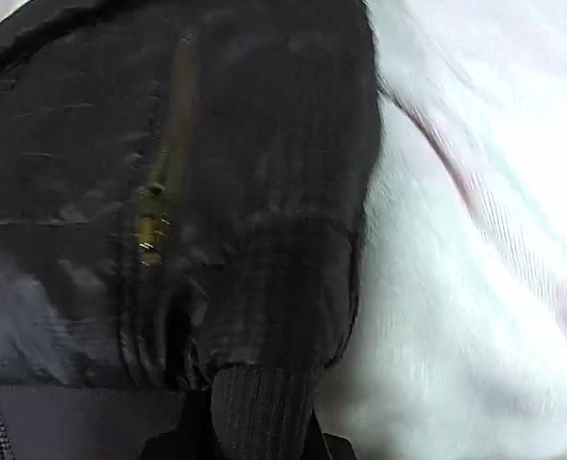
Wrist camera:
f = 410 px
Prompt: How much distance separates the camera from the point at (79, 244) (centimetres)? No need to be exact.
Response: ~14 centimetres.

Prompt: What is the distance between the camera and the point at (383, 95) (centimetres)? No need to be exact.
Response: ~17 centimetres.

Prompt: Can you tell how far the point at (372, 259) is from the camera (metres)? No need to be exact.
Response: ~0.13 metres.

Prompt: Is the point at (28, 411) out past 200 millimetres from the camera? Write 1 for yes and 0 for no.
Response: 0

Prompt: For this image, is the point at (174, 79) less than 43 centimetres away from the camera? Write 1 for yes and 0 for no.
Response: 1

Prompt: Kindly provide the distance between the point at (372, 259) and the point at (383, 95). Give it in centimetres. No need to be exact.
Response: ~8 centimetres.

